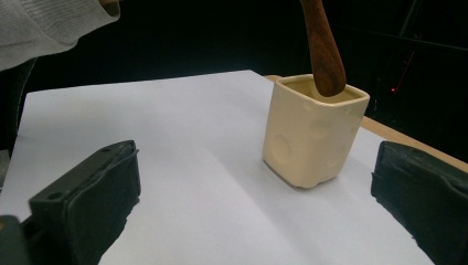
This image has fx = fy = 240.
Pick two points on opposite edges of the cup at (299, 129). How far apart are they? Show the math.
Physical size ≈ 9.5 cm
Edges: (268, 120), (351, 144)
Apparent size = √((351 − 268)² + (144 − 120)²) = 86 px
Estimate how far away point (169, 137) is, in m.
0.351
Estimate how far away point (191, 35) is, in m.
0.841
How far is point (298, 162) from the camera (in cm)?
25.6
